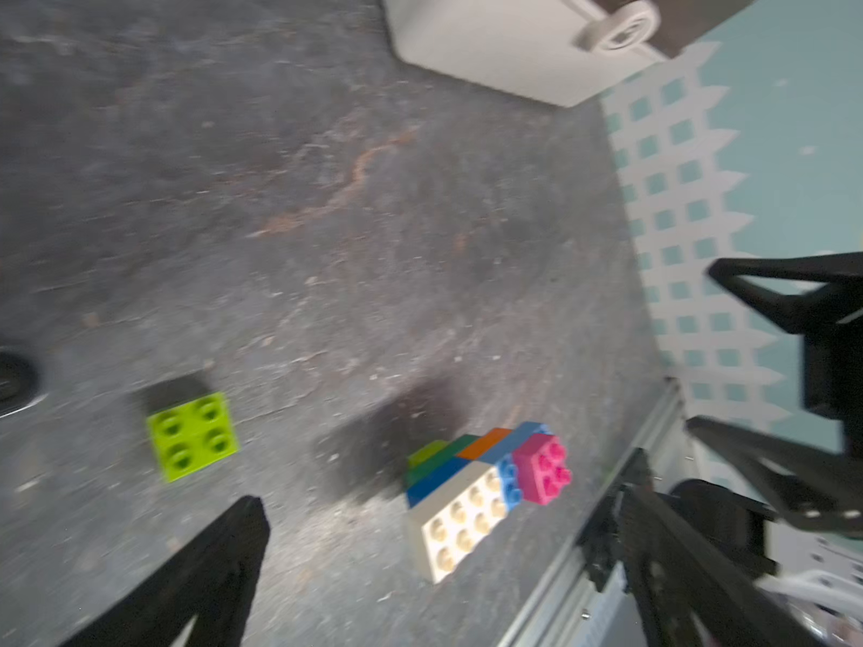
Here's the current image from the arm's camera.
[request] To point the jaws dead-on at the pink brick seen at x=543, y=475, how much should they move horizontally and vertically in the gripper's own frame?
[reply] Aligning the claw with the pink brick seen at x=543, y=475 in the tool frame takes 6.9 centimetres to the right and 11.0 centimetres down.
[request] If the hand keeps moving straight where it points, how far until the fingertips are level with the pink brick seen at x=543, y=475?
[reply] For the fingertips to be even with the pink brick seen at x=543, y=475, the arm must advance 10.7 centimetres.
